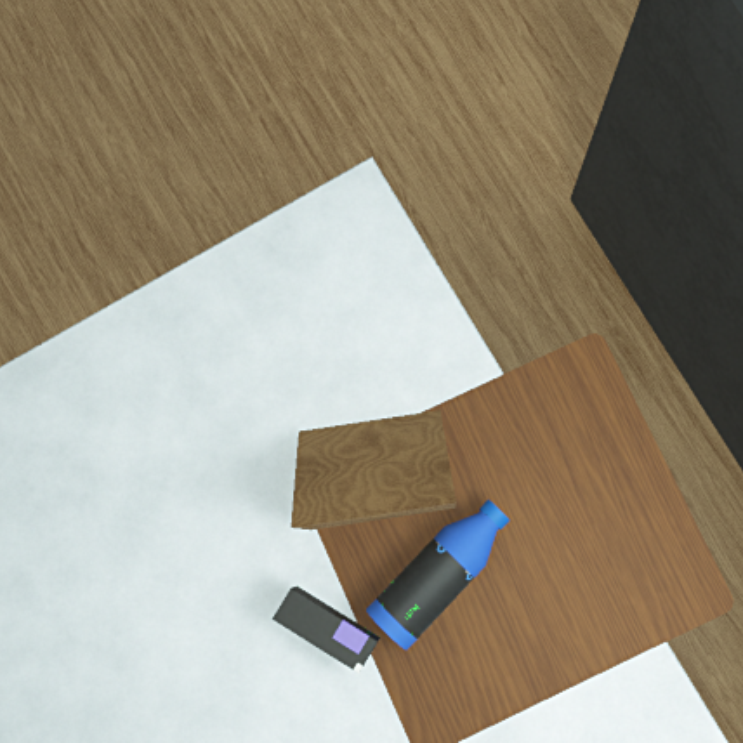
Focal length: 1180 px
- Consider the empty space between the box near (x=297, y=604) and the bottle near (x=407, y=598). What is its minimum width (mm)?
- 12 millimeters
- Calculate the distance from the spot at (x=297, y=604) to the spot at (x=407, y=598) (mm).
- 106 millimeters
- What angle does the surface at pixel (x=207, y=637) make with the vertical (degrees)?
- 90°
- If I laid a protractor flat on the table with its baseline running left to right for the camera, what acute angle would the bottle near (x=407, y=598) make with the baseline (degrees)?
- 46°
